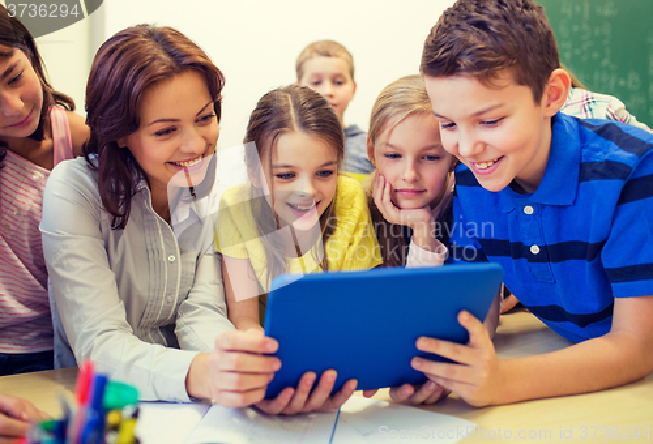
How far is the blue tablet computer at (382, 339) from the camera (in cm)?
51.1
